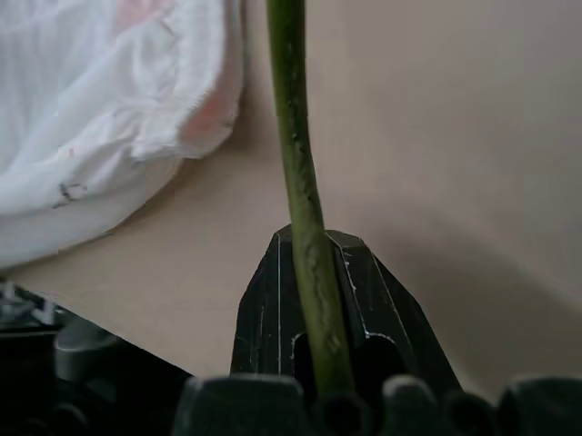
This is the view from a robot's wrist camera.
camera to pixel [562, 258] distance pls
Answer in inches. 4.1
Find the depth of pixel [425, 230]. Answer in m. 0.123
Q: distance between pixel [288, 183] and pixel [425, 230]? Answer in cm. 7.4
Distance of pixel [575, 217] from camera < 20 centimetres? Yes.
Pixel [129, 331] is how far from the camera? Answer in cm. 19.8
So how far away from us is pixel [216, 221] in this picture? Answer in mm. 170
